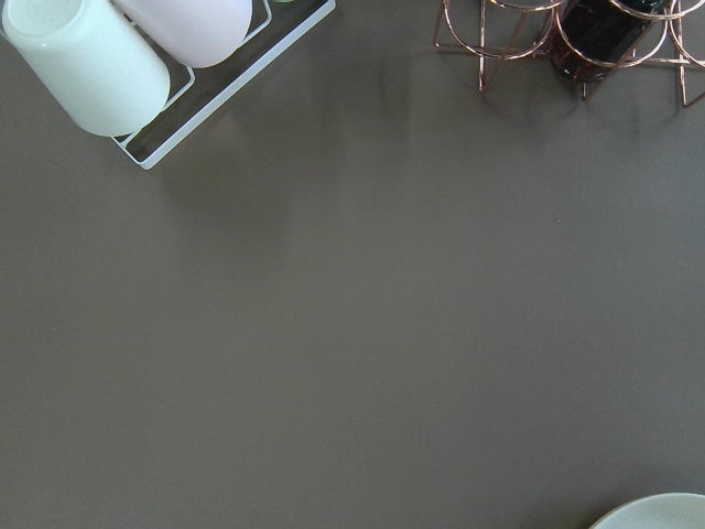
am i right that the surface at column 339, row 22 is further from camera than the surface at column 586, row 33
Yes.
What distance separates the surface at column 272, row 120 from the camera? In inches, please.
About 17.4 in.
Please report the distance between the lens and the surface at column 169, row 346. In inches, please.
About 16.2 in.
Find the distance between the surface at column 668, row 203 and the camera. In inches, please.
About 16.9 in.
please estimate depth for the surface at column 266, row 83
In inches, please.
About 17.6 in.
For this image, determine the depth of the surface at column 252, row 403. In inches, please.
About 15.9 in.
